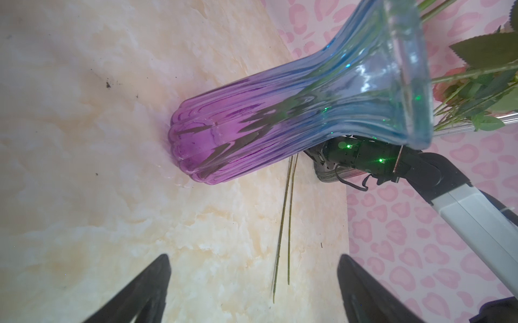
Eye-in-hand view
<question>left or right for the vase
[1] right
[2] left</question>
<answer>1</answer>
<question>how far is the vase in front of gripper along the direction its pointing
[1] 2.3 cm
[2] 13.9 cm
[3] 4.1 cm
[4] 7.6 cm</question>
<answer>3</answer>
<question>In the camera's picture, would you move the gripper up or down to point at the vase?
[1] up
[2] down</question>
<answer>1</answer>
